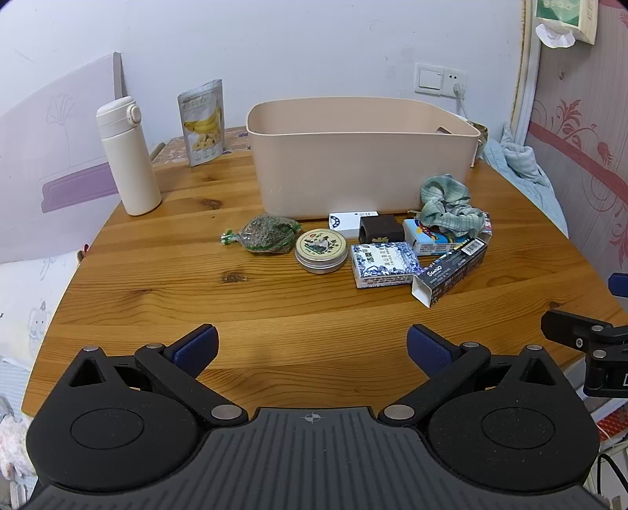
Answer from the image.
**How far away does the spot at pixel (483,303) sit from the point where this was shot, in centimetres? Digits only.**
25.6

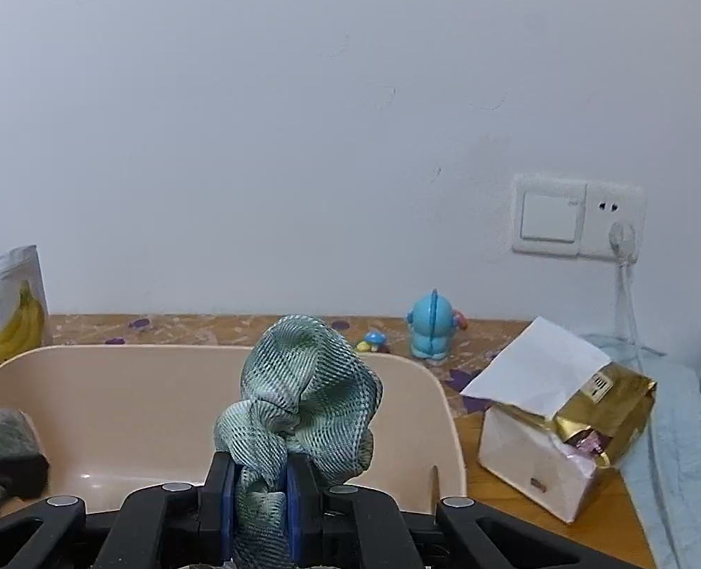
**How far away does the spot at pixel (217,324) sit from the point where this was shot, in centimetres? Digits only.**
61.5

